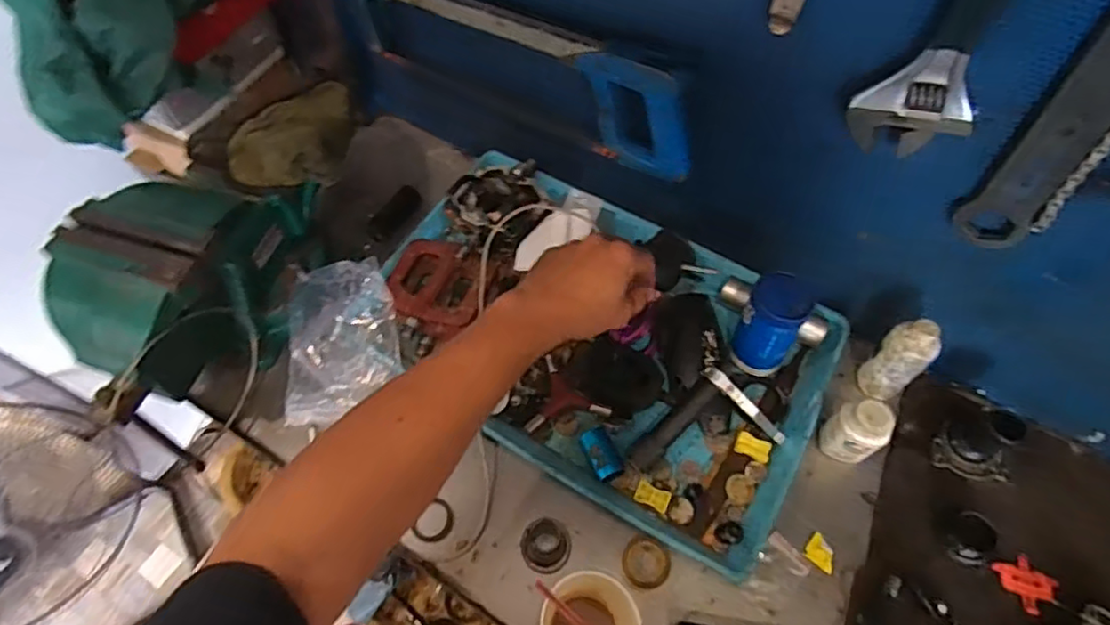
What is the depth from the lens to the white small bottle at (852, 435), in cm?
56.0
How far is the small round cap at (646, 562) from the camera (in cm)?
53.6
